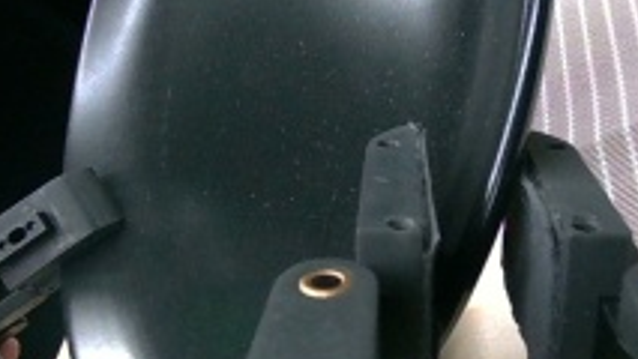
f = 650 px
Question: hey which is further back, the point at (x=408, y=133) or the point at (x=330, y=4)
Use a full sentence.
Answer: Seen from the camera, of the point at (x=408, y=133) and the point at (x=330, y=4) the further one is the point at (x=330, y=4).

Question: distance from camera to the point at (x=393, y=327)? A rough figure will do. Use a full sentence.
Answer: The distance from the camera to the point at (x=393, y=327) comes out to 77 mm.

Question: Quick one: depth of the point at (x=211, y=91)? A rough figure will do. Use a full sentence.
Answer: The point at (x=211, y=91) lies at roughly 223 mm from the camera.

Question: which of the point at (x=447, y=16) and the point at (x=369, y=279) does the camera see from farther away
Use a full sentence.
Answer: Ranking the point at (x=447, y=16) and the point at (x=369, y=279) by depth, the farther comes out as the point at (x=447, y=16).

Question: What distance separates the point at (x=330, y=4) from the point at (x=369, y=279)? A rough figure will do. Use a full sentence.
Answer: distance from the point at (x=330, y=4) to the point at (x=369, y=279) is roughly 121 mm

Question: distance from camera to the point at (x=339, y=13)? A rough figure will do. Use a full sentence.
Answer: The point at (x=339, y=13) appears at a camera distance of 174 mm.

